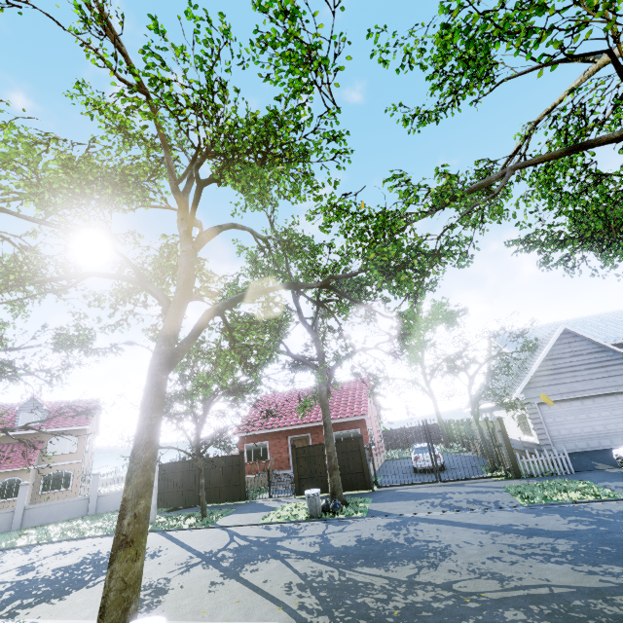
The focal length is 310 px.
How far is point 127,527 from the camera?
18.4 ft

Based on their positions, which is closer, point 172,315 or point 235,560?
point 172,315

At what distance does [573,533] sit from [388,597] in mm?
5281

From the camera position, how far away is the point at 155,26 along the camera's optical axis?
22.5 ft

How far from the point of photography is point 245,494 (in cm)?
1734

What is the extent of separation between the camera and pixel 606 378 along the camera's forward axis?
15.7m

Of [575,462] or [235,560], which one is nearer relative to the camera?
[235,560]

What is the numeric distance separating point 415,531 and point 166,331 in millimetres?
9180

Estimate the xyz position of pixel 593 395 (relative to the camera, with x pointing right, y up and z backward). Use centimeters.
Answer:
(1421, -425, -1571)

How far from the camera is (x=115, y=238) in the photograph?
11.1 metres

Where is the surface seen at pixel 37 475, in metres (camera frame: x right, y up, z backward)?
(-23.74, -14.21, -26.98)

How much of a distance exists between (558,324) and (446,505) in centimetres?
2414

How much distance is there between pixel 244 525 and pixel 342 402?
12296 mm

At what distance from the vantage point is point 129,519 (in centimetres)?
566

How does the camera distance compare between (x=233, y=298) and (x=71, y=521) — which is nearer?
(x=233, y=298)

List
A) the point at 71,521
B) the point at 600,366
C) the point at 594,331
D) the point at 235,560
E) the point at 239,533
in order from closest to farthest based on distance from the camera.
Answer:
the point at 235,560 → the point at 239,533 → the point at 600,366 → the point at 71,521 → the point at 594,331

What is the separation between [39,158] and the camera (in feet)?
21.3

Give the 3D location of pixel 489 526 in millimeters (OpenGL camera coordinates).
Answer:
(5146, -6218, -9023)

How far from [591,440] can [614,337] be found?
12071mm

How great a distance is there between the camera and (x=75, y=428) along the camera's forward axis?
28.9 meters

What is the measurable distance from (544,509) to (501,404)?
6.02 metres

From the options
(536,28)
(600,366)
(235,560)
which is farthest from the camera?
(600,366)

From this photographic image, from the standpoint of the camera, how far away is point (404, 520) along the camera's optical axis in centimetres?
1066
